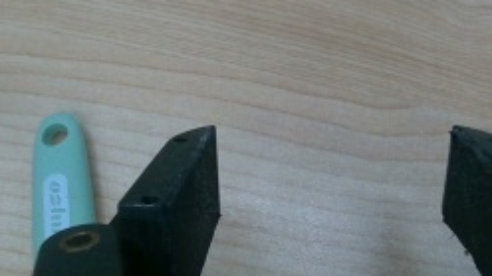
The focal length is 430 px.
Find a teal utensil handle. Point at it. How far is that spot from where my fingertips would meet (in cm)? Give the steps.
Where the fingertips would meet: pixel (330, 153), depth ≈ 11.2 cm
Teal utensil handle: pixel (62, 183), depth ≈ 12.5 cm
Forward = object depth − fingertip depth = 12.5 − 11.2 = 1.3 cm
Right of the fingertips ≈ -7.7 cm
Down from the fingertips ≈ 1.0 cm
Distance = √(forward² + right² + down²) = √(1.3² + (-7.7)² + 1.0²) = 7.9 cm
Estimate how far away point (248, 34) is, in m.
0.157
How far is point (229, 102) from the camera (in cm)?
14.6
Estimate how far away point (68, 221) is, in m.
0.120
